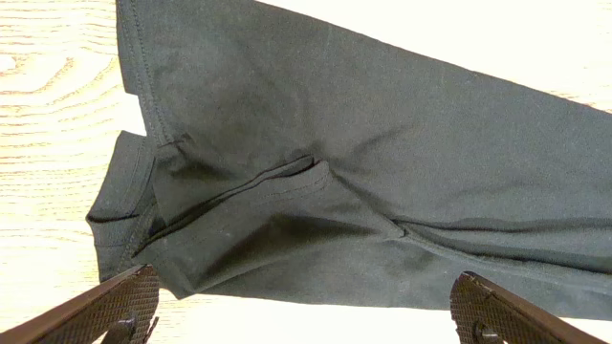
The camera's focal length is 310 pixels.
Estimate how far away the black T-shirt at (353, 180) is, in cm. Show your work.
Physical span ≈ 21.7 cm
Opposite edges: (348, 304), (361, 35)
Span in pixels = √((361 - 348)² + (304 - 35)²) = 269 px
Depth = focal length × physical span / span in pixels = 310 × 21.7 / 269 = 25.0 cm
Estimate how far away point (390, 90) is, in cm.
23.7
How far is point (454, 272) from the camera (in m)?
0.263
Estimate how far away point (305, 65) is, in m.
0.230
